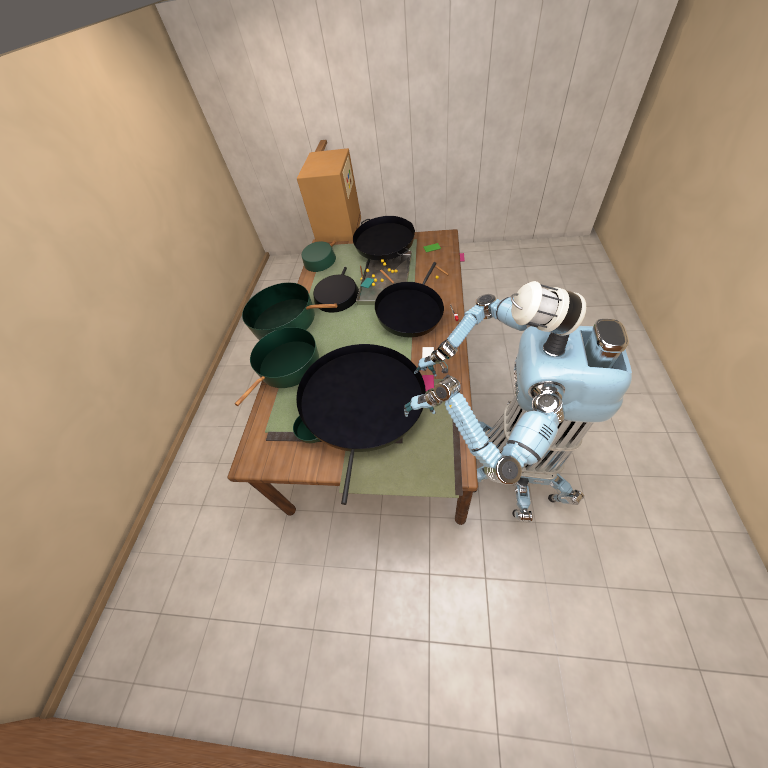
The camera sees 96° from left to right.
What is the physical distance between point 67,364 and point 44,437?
39.2cm

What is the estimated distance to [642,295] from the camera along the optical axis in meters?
2.732

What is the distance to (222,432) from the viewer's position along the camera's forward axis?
8.586 feet

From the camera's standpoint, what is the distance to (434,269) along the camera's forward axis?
2.284 metres

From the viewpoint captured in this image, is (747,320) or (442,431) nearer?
(442,431)

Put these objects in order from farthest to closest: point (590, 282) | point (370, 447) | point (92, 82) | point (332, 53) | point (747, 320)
1. point (590, 282)
2. point (332, 53)
3. point (92, 82)
4. point (747, 320)
5. point (370, 447)

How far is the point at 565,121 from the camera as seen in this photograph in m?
2.766

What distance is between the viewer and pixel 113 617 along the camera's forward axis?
6.415 ft

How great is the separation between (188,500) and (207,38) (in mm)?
3351

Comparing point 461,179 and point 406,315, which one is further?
point 461,179

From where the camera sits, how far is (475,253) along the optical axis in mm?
3553

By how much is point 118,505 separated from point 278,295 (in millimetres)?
1651

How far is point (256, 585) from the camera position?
6.437ft

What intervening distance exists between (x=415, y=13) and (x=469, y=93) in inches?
24.32

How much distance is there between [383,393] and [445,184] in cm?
251.7

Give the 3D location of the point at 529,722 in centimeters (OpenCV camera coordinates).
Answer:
(63.7, 148.3, 150.5)

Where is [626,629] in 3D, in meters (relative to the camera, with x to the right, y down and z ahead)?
(1.164, 1.178, 1.650)

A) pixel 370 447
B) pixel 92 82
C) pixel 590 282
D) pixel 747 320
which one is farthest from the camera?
pixel 590 282

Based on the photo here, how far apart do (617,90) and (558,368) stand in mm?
2808

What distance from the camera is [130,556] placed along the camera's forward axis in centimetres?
214.8

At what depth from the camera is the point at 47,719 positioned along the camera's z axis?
66.11 inches

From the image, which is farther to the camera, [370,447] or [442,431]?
[442,431]

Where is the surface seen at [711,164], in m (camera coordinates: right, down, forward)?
(1.948, -1.306, 2.044)
